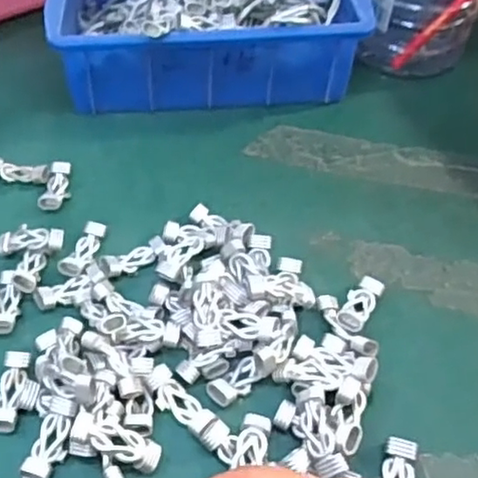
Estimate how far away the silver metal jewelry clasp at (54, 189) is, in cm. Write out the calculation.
Endpoints: (67, 161), (48, 211)
Actual size: about 3.8 cm
Apparent size = sqrt((67 - 48)^2 + (211 - 161)^2) = 53 px
Focal length: about 620 px
Depth = focal length * actual size / apparent size = 620 * 3.8 / 53 = 44.5 cm
